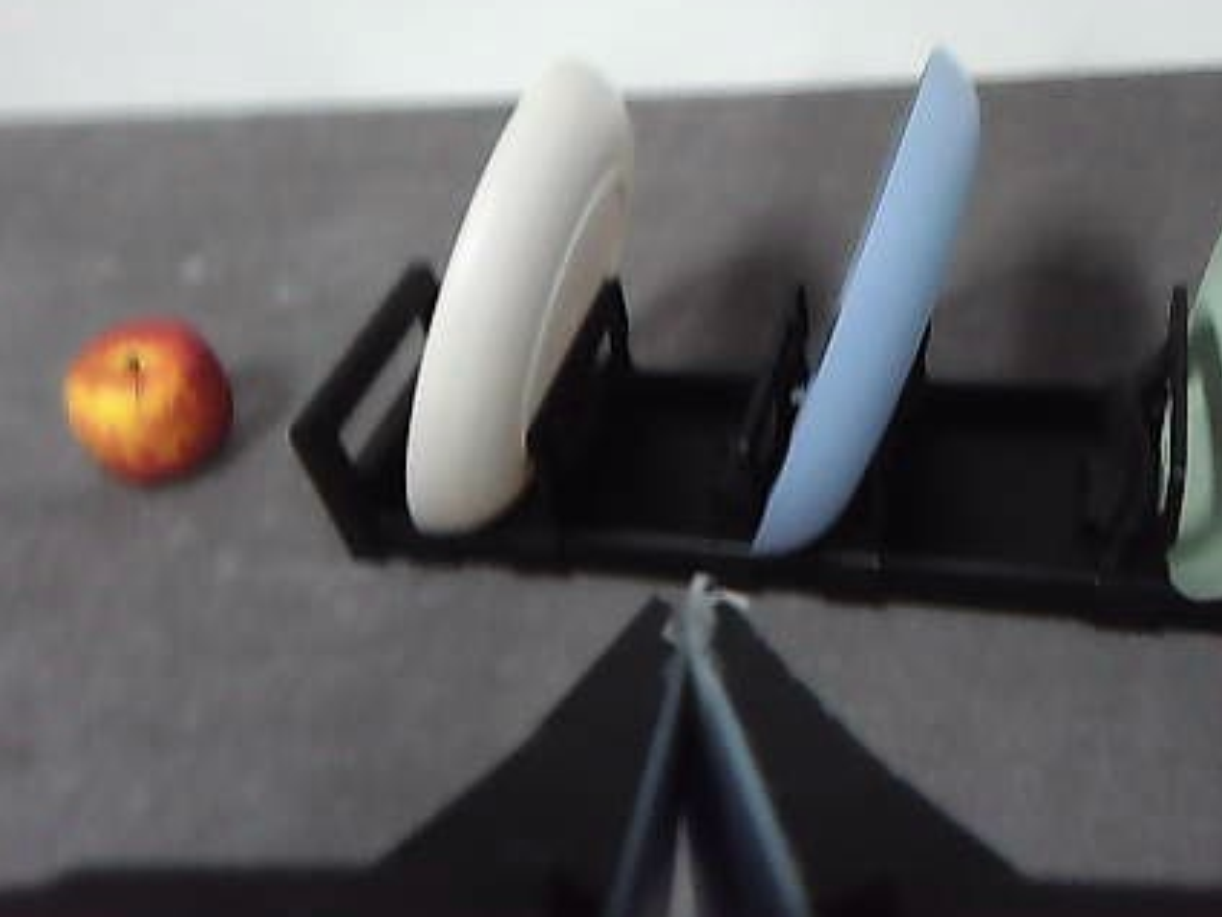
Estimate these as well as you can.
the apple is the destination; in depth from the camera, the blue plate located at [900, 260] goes farther
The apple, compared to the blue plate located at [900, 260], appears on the left side in the image.
